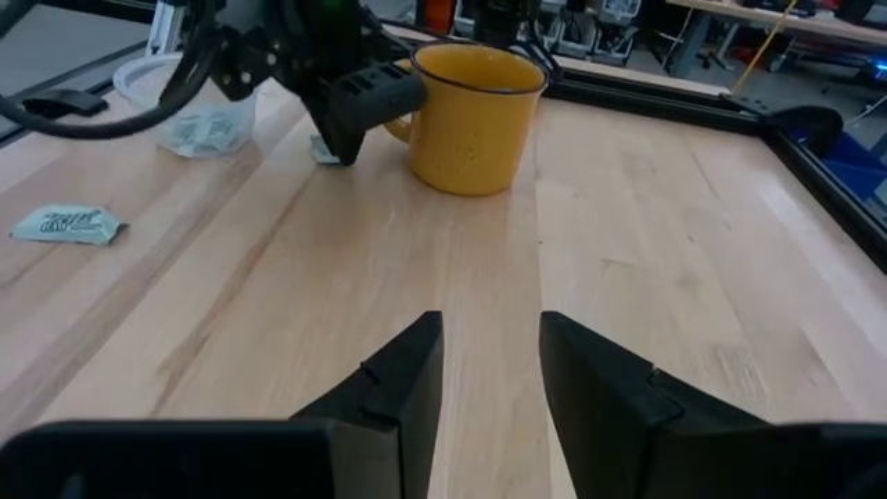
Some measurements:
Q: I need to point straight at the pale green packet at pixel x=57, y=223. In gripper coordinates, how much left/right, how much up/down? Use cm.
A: 25.6 cm left and 2.6 cm down
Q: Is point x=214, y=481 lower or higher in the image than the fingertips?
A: lower
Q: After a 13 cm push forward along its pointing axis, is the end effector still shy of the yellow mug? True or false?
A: true
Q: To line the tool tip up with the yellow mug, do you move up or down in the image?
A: up
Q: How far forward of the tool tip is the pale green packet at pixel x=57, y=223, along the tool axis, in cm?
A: around 17.5 cm
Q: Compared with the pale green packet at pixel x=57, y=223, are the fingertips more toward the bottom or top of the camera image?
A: bottom
